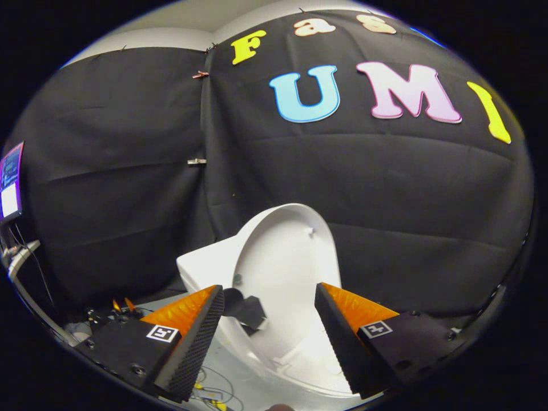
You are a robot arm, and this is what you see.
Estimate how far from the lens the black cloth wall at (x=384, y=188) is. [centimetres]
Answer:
Roughly 58.1 cm.
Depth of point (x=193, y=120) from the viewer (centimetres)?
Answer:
95.5 cm from the camera.
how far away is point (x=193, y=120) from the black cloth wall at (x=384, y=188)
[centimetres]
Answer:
About 108.9 cm apart.
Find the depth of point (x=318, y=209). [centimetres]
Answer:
76.5 cm.
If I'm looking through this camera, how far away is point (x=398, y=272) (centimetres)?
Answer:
It's about 57.1 cm away.
